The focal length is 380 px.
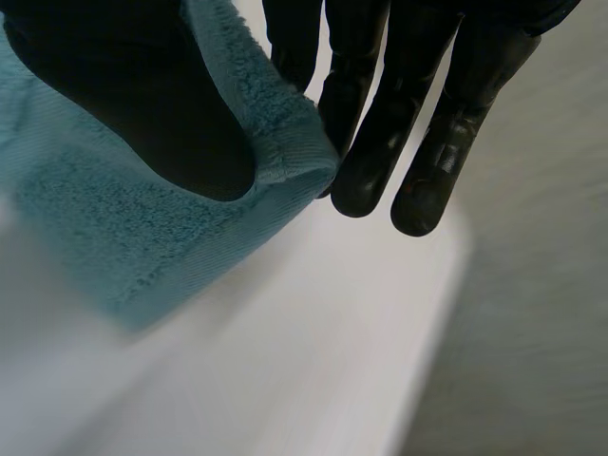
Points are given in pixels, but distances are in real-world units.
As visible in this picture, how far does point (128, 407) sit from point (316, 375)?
0.157 meters

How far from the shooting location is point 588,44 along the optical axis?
0.475 m

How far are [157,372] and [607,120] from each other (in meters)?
0.611

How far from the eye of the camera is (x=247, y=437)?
24.9 cm

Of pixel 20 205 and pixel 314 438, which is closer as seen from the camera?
pixel 20 205

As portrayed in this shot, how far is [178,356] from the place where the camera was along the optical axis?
8.97 inches

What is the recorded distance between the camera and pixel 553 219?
577 millimetres

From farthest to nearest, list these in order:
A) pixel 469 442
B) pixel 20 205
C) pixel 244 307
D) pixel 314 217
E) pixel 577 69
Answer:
pixel 469 442
pixel 577 69
pixel 314 217
pixel 244 307
pixel 20 205

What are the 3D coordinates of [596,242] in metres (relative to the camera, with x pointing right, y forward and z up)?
(0.446, 0.559, -0.027)

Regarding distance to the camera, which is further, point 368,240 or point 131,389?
point 368,240

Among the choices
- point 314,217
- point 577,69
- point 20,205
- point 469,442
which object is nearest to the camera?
point 20,205

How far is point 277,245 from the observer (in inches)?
12.91

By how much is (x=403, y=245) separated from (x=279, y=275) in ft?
0.806

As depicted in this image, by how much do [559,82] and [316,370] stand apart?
0.501 metres

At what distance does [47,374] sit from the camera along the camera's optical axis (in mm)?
181

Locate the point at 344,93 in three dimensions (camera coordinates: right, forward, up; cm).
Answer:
(1.6, 13.8, 4.8)

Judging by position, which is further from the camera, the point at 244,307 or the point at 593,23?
the point at 593,23

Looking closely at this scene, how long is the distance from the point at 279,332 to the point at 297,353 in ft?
0.083

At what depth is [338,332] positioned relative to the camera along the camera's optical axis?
351mm

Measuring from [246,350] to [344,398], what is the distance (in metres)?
0.118

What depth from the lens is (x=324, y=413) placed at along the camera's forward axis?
308 millimetres

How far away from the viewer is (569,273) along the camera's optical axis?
1.955 feet

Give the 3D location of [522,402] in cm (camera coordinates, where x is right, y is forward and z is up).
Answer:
(44.4, 74.4, -35.6)
